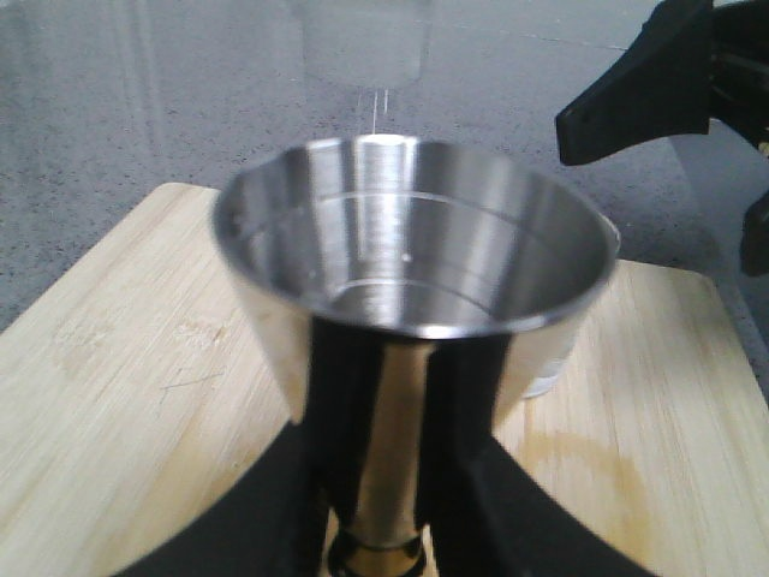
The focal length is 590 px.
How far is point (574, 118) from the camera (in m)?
0.215
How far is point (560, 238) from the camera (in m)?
0.079
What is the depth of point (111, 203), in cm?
32.1
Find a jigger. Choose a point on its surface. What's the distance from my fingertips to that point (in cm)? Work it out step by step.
Where the fingertips would meet: pixel (383, 433), depth ≈ 11.6 cm
Jigger: pixel (412, 273), depth ≈ 9.2 cm
Ahead = object depth − fingertip depth = 9.2 − 11.6 = -2.4 cm
Right of the fingertips ≈ 0.5 cm
Down from the fingertips ≈ -3.2 cm
Total distance = √(ahead² + right² + down²) = √((-2.4)² + 0.5² + (-3.2)²) = 4.0 cm
